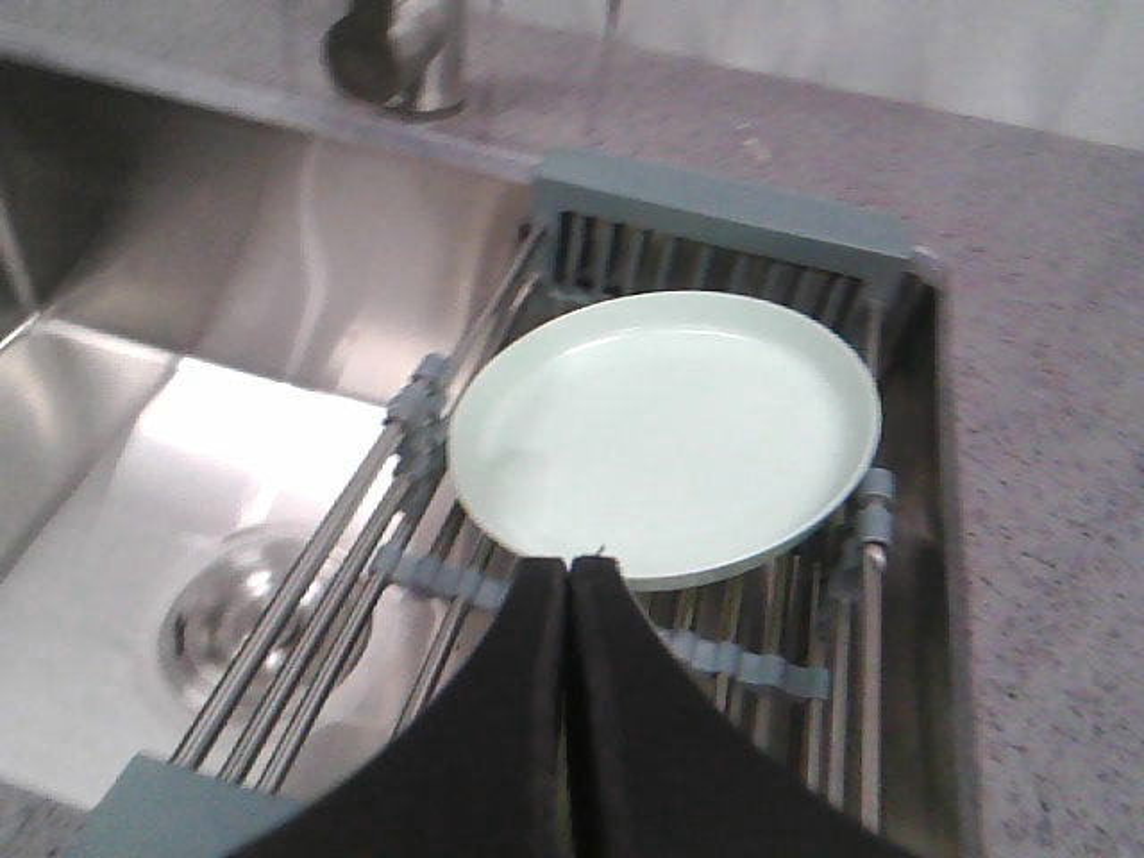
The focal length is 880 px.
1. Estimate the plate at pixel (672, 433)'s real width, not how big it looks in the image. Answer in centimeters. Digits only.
16.9
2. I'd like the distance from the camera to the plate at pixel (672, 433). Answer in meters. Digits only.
0.386
